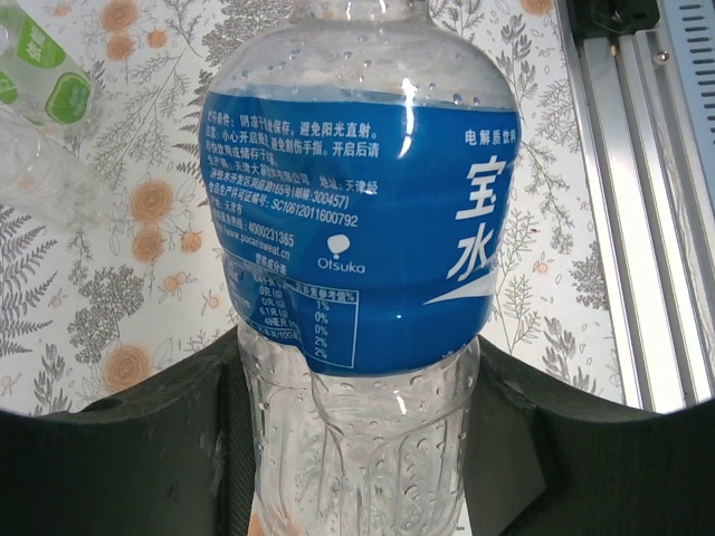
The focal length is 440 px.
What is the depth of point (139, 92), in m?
0.418
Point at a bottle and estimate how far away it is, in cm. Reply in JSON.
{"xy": [359, 136], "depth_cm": 6.0}
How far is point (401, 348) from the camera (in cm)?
7.4
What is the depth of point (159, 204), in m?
0.386
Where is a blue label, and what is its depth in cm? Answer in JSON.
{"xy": [359, 211], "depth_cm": 6.4}
